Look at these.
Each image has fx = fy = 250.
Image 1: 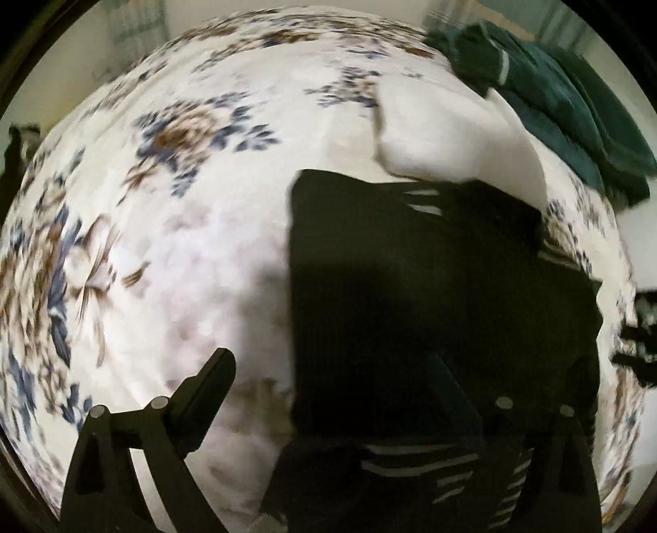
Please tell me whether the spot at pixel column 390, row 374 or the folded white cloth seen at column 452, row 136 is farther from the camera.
the folded white cloth seen at column 452, row 136

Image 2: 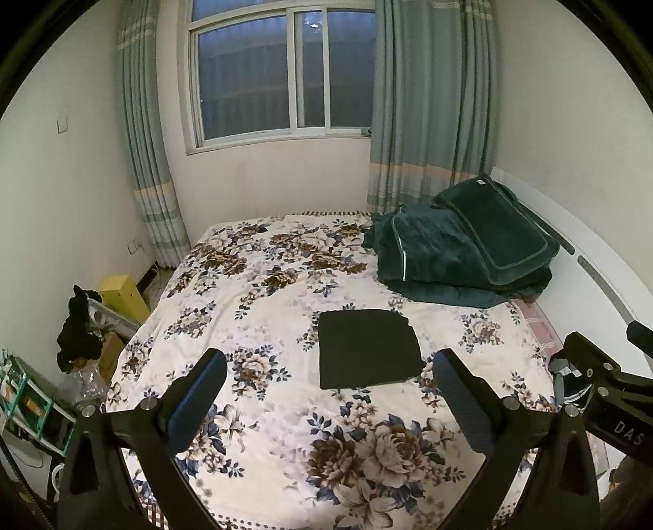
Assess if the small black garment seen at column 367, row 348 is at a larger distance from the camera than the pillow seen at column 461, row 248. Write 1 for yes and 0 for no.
0

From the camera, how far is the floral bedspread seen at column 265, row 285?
approximately 102.0 cm

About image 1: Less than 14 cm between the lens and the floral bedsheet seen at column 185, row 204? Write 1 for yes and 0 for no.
0

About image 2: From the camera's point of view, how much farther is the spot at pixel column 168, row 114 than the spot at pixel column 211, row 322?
approximately 39.4 cm

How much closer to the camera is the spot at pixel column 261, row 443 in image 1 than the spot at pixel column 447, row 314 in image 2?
73.5 cm

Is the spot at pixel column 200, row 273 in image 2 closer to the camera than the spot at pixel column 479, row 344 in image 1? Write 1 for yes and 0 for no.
0

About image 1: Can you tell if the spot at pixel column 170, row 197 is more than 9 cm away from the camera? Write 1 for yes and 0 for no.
1

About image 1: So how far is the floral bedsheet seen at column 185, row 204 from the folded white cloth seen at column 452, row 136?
approximately 29.3 cm

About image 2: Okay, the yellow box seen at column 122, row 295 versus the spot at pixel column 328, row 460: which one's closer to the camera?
the spot at pixel column 328, row 460

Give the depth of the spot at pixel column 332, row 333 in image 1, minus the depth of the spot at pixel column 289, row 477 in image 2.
-25.9 cm

